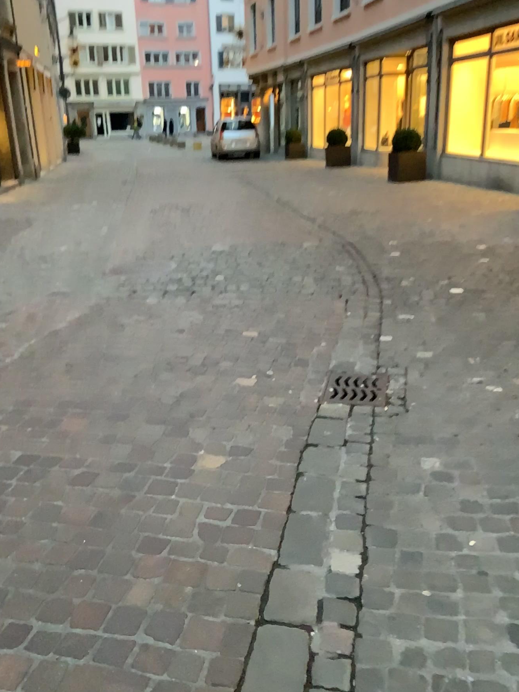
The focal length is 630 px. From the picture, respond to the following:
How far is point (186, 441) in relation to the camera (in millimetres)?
2707

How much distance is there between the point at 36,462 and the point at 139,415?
21.2 inches

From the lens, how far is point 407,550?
1996 millimetres

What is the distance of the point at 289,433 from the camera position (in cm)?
279

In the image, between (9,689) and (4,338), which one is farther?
(4,338)

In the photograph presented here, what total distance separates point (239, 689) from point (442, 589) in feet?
2.16

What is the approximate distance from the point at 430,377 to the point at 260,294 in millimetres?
1772

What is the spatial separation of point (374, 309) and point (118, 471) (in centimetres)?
255

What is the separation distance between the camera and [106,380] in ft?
11.1

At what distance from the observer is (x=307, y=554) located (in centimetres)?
200

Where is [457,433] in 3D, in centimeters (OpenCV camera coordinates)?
(86, 38, 273)

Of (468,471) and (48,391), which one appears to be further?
(48,391)

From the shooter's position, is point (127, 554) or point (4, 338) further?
point (4, 338)

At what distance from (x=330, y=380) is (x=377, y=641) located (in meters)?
1.83

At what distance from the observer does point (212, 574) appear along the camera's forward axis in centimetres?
190

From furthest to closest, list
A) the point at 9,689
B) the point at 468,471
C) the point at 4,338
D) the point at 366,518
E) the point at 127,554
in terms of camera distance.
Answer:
the point at 4,338
the point at 468,471
the point at 366,518
the point at 127,554
the point at 9,689

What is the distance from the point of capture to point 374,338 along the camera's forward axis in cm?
399

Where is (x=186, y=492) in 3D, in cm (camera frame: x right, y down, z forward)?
(-27, 55, 234)

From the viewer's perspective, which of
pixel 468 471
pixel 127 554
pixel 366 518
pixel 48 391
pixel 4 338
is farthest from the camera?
pixel 4 338

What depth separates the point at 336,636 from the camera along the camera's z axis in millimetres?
1665

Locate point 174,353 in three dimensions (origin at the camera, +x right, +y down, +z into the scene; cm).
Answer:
(-51, 5, 377)

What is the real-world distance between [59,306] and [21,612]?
3283 mm

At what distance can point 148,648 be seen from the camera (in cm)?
161
